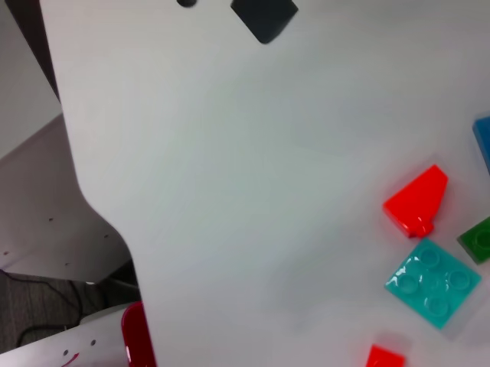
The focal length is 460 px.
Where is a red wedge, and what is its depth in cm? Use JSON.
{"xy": [413, 202], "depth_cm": 21.8}
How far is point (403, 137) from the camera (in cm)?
24.0
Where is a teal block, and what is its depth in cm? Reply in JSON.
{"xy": [432, 282], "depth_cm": 21.2}
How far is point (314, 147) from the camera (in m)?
0.252
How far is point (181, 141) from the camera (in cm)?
27.6
